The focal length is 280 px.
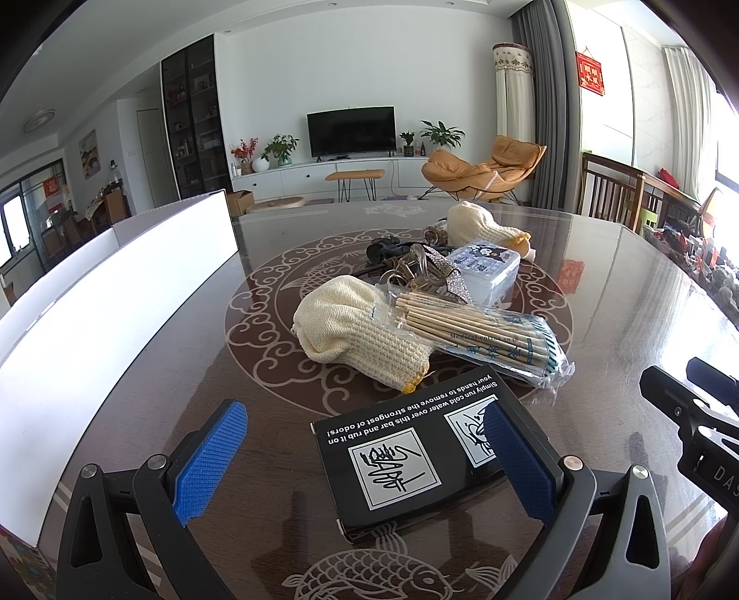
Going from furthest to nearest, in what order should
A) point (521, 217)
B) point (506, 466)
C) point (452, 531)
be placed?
point (521, 217)
point (452, 531)
point (506, 466)

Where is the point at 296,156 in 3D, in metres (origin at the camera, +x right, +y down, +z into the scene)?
(-0.692, -1.769, 2.655)

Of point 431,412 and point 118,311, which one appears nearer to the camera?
point 431,412

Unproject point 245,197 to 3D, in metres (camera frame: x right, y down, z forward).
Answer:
(-1.172, -1.254, 2.548)

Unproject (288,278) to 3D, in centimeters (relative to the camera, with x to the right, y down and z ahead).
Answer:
(-8.1, -4.8, 31.2)

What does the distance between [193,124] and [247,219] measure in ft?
10.551

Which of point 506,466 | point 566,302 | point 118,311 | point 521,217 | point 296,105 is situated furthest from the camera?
point 296,105

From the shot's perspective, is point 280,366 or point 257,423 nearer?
point 257,423

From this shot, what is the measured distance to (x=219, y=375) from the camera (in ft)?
0.646

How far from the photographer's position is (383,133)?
2.402 meters

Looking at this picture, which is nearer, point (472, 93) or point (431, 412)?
point (431, 412)

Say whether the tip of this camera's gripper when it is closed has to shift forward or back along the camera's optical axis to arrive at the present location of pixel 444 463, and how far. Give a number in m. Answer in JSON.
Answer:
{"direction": "back", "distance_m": 0.026}

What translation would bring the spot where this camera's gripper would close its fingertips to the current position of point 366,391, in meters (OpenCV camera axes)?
(0.004, 0.010, 0.049)

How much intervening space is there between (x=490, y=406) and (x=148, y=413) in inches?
8.86

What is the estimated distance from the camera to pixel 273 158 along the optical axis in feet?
8.598

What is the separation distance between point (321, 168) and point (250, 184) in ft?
2.701

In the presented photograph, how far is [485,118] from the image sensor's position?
2171mm

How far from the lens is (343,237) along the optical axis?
0.401 m

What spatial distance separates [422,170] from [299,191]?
1.423 meters

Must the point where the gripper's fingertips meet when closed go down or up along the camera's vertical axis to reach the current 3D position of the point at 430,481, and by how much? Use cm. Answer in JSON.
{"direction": "down", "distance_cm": 3.0}

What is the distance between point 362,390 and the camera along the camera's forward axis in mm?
180

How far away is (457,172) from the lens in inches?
67.53

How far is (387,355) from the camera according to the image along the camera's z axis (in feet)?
0.542

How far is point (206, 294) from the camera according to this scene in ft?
0.979

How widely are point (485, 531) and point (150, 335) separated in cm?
31.9

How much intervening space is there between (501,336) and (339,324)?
0.336 feet

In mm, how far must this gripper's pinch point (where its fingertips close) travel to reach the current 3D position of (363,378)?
58
